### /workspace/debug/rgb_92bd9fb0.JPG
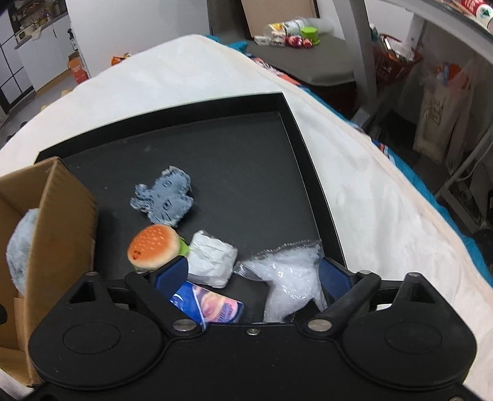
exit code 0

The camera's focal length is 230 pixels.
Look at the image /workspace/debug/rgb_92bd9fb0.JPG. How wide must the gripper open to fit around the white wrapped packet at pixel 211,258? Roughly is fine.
Around 4 cm, I'd say.
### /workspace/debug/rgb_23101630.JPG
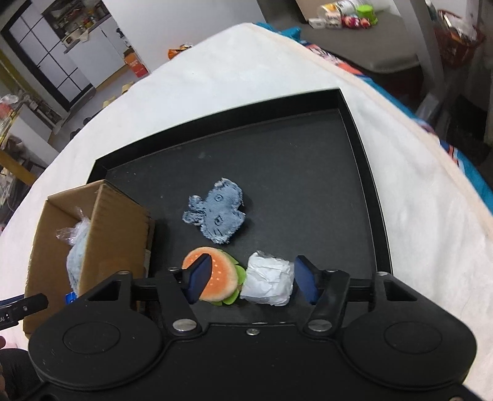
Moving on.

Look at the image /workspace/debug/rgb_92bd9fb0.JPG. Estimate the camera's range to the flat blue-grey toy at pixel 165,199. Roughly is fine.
It's about 21 cm away.
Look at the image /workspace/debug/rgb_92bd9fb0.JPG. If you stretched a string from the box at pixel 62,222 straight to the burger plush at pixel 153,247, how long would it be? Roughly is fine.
They're about 9 cm apart.
